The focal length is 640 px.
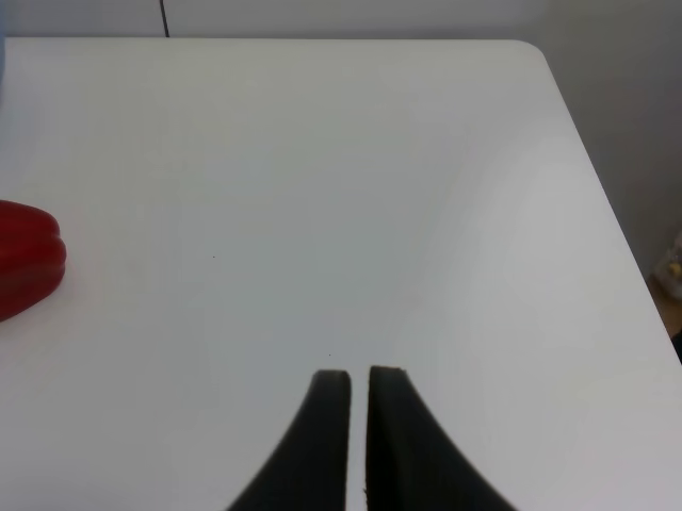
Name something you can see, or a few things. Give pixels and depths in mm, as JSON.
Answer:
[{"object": "bell pepper", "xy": [27, 259], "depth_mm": 429}]

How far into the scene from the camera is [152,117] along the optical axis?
23.31 inches

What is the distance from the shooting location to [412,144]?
0.585 m

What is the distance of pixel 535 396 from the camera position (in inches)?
16.68

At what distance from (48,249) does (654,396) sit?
0.419 meters

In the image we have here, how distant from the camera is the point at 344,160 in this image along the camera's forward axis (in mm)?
567

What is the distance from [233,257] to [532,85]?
36.2cm

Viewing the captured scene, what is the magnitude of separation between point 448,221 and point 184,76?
12.00 inches

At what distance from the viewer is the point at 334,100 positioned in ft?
2.041

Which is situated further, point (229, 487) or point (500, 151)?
point (500, 151)

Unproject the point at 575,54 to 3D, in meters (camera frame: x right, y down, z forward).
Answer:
(0.273, -0.236, 0.747)

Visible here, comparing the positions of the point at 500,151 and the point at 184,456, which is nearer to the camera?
the point at 184,456

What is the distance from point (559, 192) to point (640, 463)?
239mm

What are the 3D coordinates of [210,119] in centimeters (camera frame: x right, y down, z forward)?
(-11.8, -12.9, 59.5)

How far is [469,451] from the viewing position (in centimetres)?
39.7

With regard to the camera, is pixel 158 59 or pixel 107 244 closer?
pixel 107 244

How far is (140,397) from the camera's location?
41.1 centimetres

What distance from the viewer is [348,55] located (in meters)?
0.672
